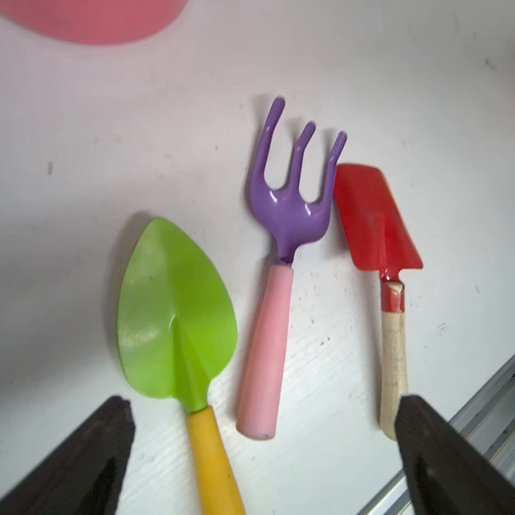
**As the camera sees it, on which side, left or right, is the purple fork at (295, 221) free to be touched without a sideways swipe also catching the lime-green plastic spade at (175, 312)?**
right

**In a frame centered on the purple fork at (295, 221) with image x pointing right, is the x coordinate of the lime-green plastic spade at (175, 312) negative or positive?**
negative

**Tearing strips off a print of this image starting at its bottom, which of the purple fork at (295, 221) or the lime-green plastic spade at (175, 312) is torn away first?**
the lime-green plastic spade

